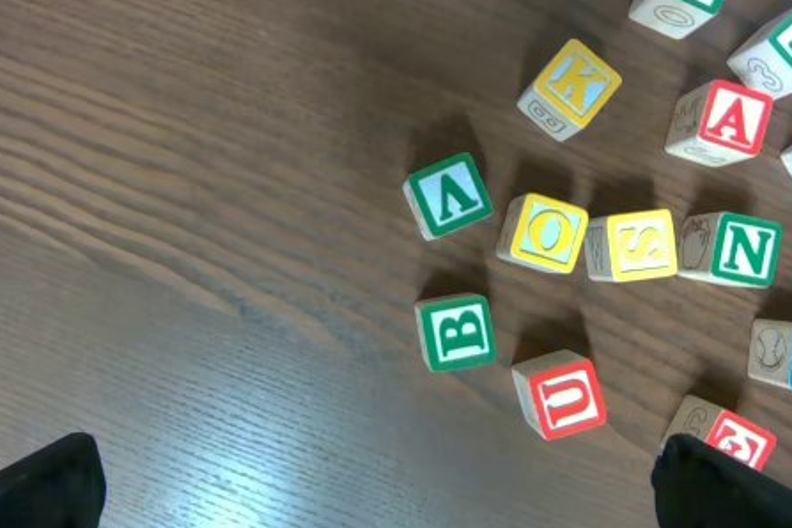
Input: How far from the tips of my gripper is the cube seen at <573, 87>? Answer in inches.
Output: 8.5
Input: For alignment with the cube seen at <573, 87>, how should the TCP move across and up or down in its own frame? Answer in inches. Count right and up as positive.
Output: 3.5, 1.2
